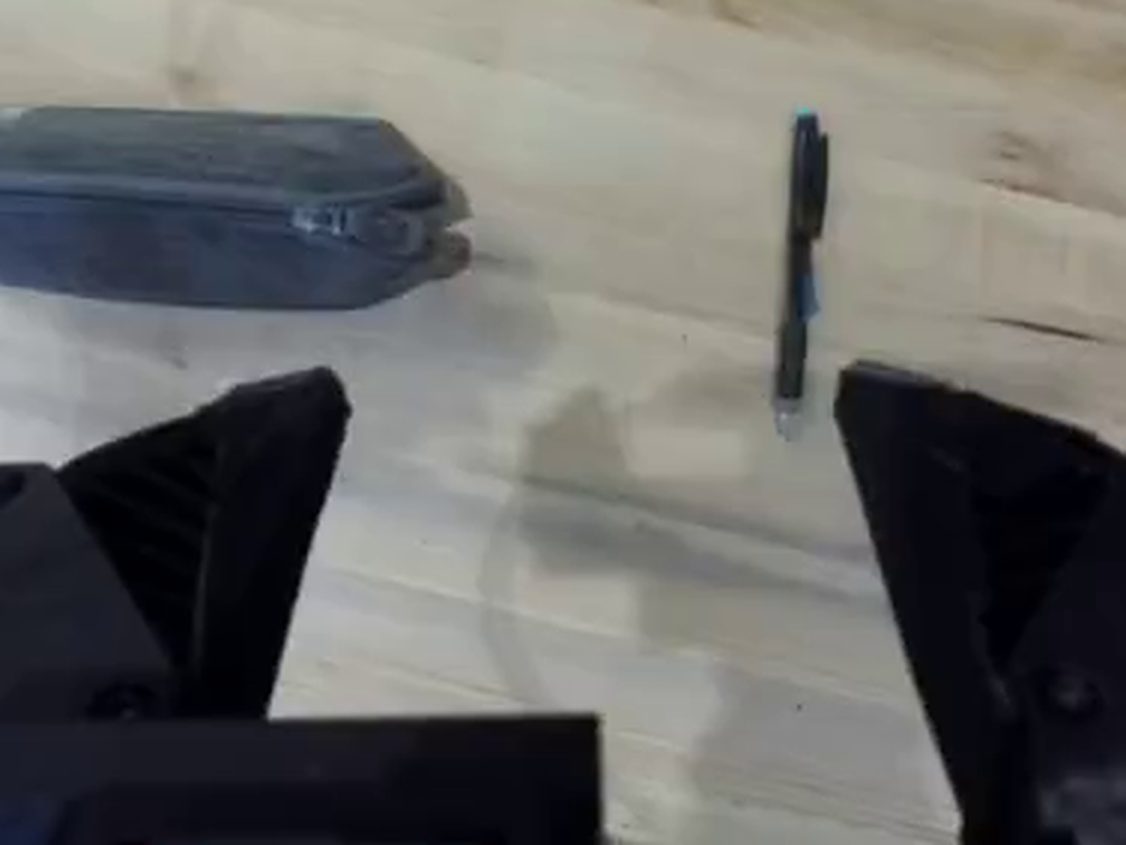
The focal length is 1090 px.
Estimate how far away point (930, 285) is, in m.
0.489
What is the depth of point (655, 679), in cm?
47.9
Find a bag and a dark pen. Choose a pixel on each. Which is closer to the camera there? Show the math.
Bag: pixel (207, 210), depth ≈ 40.0 cm
Dark pen: pixel (813, 141), depth ≈ 48.8 cm
Comparison: 40.0 < 48.8
Answer: bag
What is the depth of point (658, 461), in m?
0.485
